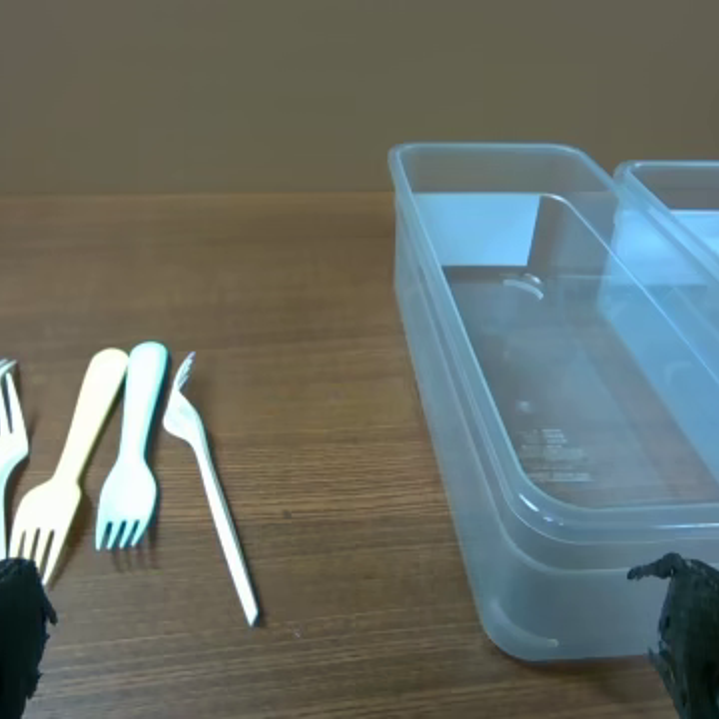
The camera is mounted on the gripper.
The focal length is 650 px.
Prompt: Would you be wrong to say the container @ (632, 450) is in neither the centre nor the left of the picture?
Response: No.

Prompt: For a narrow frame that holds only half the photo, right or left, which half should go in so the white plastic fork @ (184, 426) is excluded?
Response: Right.

